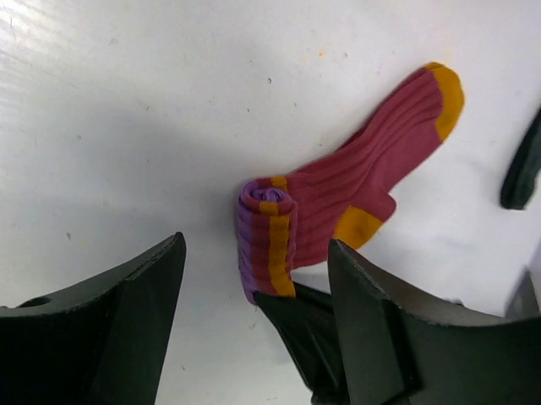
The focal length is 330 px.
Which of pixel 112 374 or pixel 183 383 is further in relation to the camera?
pixel 183 383

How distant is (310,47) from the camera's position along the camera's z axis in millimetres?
211

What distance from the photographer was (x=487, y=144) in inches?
14.39

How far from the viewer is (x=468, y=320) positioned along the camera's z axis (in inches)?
2.37

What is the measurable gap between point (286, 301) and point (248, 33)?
0.163 metres

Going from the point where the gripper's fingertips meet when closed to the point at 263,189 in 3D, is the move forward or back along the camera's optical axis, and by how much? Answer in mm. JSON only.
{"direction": "forward", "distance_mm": 58}

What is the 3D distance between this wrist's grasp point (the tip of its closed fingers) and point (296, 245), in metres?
0.098

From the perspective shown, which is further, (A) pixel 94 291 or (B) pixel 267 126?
(B) pixel 267 126

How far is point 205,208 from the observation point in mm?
206

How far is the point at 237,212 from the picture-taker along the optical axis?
198 millimetres

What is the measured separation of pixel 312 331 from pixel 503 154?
0.343 m

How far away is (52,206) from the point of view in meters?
0.162

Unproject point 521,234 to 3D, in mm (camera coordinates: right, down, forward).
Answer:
(387, 45, 500)

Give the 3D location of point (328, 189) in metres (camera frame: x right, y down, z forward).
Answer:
(0.043, -0.011, 0.243)

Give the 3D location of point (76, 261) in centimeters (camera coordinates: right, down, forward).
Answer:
(-10.3, 3.1, 17.5)

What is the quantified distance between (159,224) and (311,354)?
13.1 centimetres

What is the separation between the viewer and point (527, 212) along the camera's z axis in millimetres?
486

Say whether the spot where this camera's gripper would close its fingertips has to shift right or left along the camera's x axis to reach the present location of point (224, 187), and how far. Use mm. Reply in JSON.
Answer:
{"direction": "left", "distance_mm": 22}

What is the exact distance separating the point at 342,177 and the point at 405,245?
0.139m

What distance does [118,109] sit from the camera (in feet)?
0.539

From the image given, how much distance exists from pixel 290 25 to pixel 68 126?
136 mm

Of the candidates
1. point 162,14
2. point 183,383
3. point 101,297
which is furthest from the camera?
point 183,383

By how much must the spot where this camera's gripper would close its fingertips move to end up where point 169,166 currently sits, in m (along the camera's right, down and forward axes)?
(-0.050, -0.039, 0.037)

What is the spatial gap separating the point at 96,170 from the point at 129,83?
0.155 feet

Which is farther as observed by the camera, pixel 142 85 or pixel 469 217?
pixel 469 217

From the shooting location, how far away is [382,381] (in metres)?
0.078

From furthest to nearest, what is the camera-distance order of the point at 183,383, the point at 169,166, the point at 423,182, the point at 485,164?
1. the point at 485,164
2. the point at 423,182
3. the point at 183,383
4. the point at 169,166
